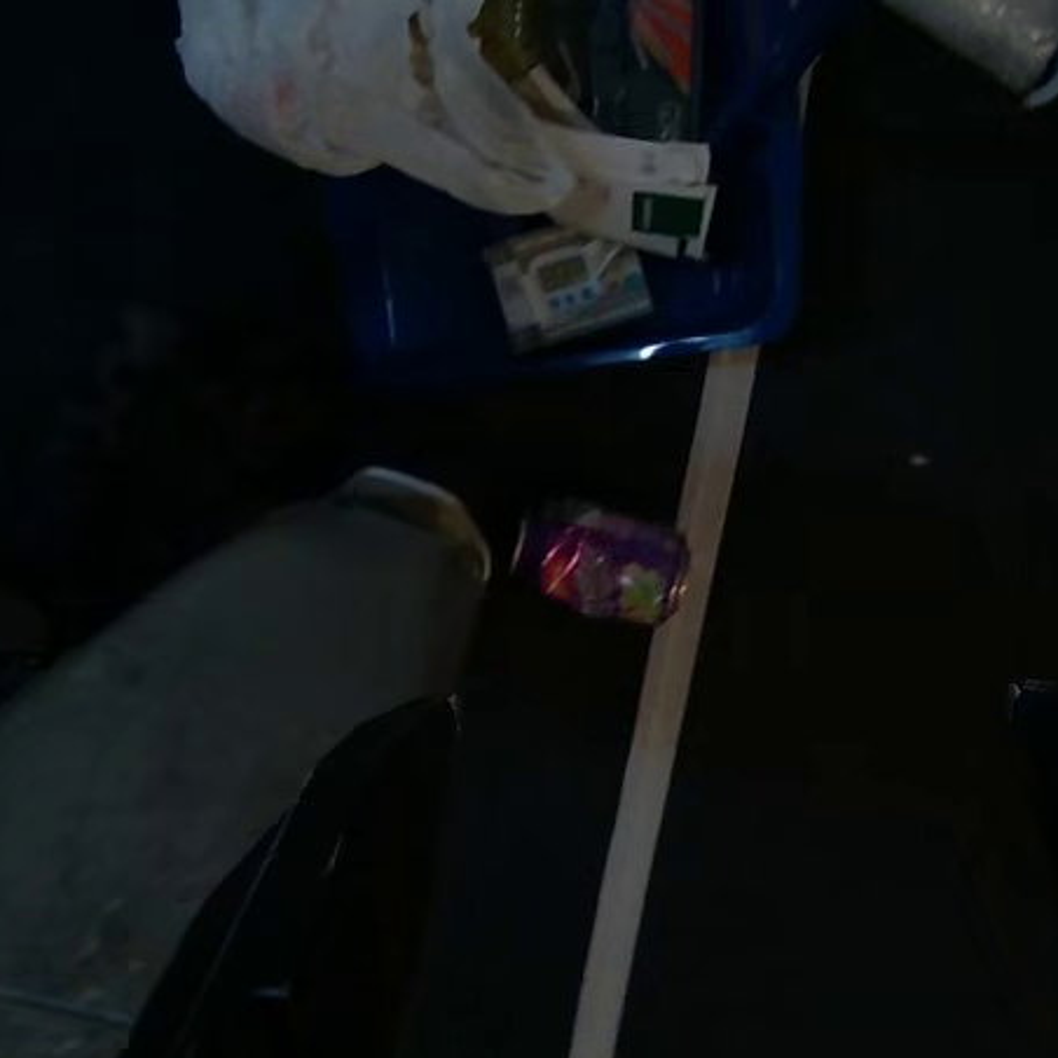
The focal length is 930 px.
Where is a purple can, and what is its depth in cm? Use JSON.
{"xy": [602, 562], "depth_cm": 56.2}
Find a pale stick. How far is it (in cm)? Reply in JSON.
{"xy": [654, 773], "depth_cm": 63.9}
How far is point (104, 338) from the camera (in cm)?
58.6
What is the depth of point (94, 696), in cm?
13.6
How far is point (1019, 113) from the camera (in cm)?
58.9
